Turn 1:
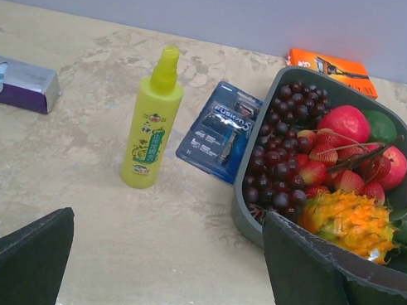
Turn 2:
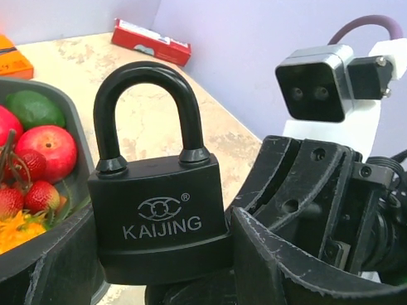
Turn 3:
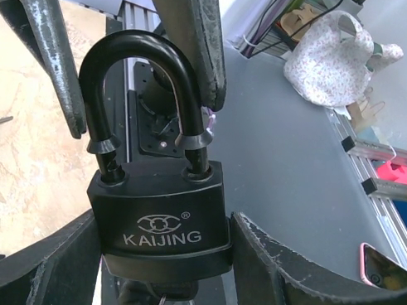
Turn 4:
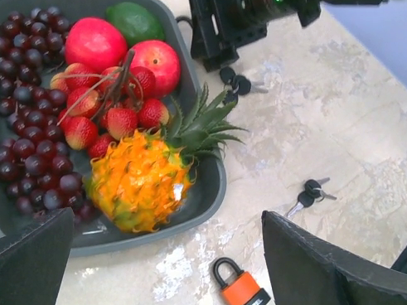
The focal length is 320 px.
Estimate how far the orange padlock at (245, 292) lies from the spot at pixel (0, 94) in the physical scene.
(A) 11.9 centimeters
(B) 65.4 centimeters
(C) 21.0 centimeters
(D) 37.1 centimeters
D
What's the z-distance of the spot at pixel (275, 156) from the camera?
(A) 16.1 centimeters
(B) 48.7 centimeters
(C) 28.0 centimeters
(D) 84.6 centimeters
B
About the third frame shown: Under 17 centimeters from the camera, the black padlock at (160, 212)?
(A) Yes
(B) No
A
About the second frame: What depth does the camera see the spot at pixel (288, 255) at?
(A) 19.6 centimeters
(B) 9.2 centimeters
B
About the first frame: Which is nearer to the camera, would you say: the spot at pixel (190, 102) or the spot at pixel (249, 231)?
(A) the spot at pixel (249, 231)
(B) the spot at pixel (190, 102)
A
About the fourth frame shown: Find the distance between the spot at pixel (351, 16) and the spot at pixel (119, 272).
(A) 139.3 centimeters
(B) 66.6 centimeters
B
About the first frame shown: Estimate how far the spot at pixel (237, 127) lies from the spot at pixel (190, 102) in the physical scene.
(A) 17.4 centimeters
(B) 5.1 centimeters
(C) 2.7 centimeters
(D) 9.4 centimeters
D
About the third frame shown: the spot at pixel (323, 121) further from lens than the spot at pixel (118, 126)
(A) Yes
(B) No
A
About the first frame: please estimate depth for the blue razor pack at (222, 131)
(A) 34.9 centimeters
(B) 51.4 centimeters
B
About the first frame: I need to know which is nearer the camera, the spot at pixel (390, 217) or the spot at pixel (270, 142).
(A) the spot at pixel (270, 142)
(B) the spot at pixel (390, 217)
B
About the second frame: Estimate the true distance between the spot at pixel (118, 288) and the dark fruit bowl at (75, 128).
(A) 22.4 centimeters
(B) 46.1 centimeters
A
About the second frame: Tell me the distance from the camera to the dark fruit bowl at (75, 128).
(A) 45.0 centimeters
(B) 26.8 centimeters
A
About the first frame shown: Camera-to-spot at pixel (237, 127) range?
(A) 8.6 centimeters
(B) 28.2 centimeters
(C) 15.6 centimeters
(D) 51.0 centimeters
D
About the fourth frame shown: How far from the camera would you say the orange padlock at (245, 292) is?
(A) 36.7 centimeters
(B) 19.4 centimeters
A
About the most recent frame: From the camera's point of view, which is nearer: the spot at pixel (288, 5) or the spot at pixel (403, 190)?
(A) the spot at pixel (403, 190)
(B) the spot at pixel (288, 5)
B
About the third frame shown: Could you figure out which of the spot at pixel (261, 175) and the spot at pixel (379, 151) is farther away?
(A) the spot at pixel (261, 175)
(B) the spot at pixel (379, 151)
B
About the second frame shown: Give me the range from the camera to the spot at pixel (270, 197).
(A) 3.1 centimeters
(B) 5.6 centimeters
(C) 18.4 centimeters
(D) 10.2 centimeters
C
